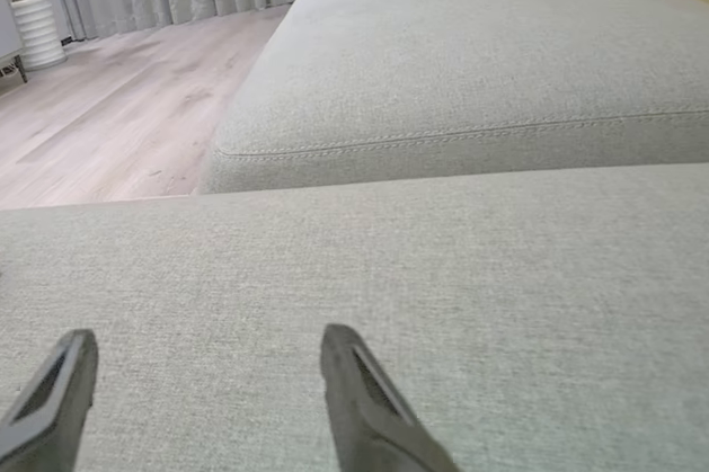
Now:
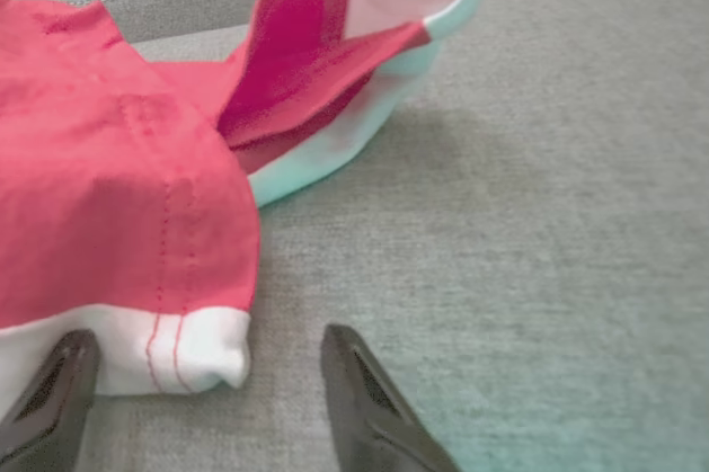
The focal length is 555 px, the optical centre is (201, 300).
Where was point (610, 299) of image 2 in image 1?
[636, 330]
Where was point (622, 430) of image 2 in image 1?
[638, 387]
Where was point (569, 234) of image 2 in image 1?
[614, 299]
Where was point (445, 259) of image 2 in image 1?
[535, 307]
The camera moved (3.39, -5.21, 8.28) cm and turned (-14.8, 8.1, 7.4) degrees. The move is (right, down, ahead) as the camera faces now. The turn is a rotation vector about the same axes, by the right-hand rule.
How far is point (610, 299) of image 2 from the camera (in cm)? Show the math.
Match in image 1: (636, 330)
Lens distortion: too large to triangulate
Estimated depth ≈ 10.0 cm
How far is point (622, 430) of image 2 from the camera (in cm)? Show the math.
Match in image 1: (638, 387)
Lens distortion: too large to triangulate
Estimated depth ≈ 8.5 cm
